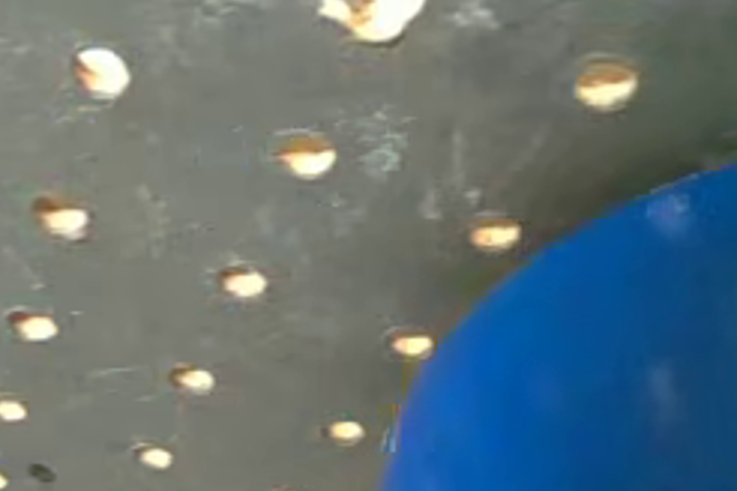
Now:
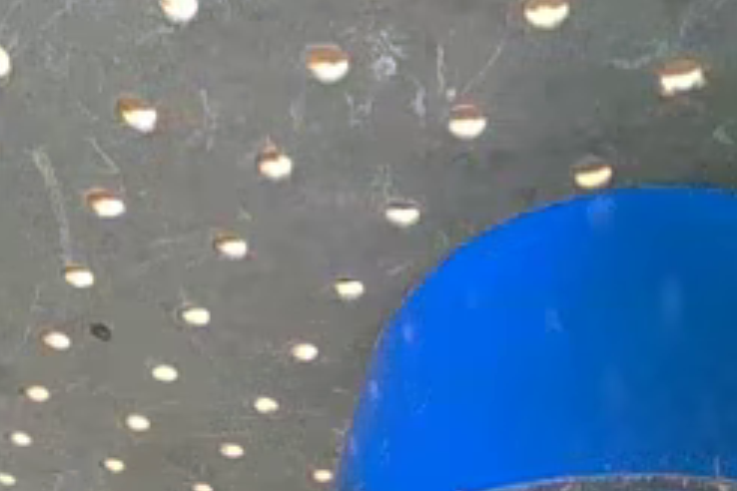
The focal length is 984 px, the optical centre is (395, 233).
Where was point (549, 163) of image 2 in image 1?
hidden
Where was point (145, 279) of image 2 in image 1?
[89, 415]
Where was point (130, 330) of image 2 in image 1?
[76, 473]
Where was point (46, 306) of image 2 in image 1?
out of view
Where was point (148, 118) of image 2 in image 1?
[75, 222]
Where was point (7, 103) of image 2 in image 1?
out of view
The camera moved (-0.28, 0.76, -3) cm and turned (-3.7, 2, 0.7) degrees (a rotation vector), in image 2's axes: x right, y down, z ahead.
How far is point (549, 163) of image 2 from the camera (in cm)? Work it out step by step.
In image 1: hidden, so can't triangulate
Depth ≈ 12.2 cm
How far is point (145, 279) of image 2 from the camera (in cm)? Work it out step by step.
In image 1: (89, 415)
Lens distortion: small
With the camera's turn undone = (89, 415) rotated by (3.7, -2, -0.7) degrees = (56, 356)
Parallax in x = 56 − 145 = -89 px
Pixels from centre = 56 − 395 = -339 px
Depth = (focal length × move right − pixels from centre × move ahead) / parallax = (984 × (-0.28) − (-339) × (-3)) / (-89) = (-275.52 − 1017) / (-89) = -1292.52 / (-89) = 14.5 cm
